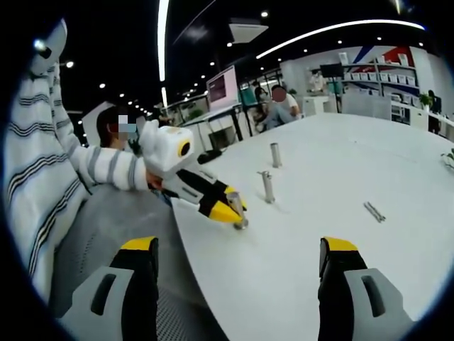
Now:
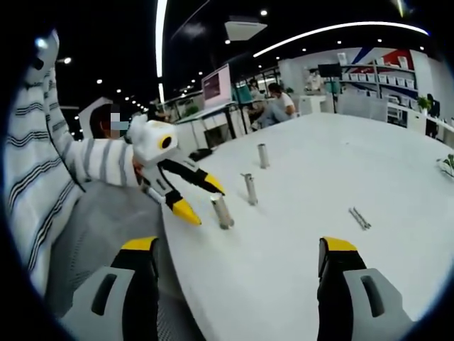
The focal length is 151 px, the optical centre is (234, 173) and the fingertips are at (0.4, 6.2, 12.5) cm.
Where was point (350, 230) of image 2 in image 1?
[365, 223]
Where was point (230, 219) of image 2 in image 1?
[244, 219]
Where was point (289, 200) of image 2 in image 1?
[304, 198]
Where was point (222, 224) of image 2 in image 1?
[235, 224]
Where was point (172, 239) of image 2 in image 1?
[187, 242]
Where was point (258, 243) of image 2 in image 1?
[277, 241]
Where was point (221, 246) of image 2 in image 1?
[236, 247]
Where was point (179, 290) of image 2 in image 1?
[198, 294]
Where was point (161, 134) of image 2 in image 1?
[179, 140]
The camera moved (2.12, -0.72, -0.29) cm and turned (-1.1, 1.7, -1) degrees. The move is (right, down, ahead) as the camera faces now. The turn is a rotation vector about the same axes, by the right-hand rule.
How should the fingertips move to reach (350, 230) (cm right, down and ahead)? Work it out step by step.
Match in image 1: (365, 223)
Lens distortion: too large to triangulate
Estimated depth ~ 16.5 cm
Right of the camera ~ 17.3 cm
Down from the camera ~ 8.5 cm
Offset = (right, down, depth) - fingertips = (17.3, 8.5, 16.5) - (0.4, 6.2, 12.5) = (16.9, 2.3, 4.0) cm
If I closed now, would that point be between the fingertips? no
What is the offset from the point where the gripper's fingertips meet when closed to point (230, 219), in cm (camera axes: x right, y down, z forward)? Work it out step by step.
Match in image 1: (244, 219)
Lens distortion: too large to triangulate
Estimated depth ~ 24.6 cm
Right of the camera ~ -0.7 cm
Down from the camera ~ 7.7 cm
Offset = (right, down, depth) - fingertips = (-0.7, 7.7, 24.6) - (0.4, 6.2, 12.5) = (-1.1, 1.5, 12.1) cm
If I closed now, would that point be between the fingertips? no
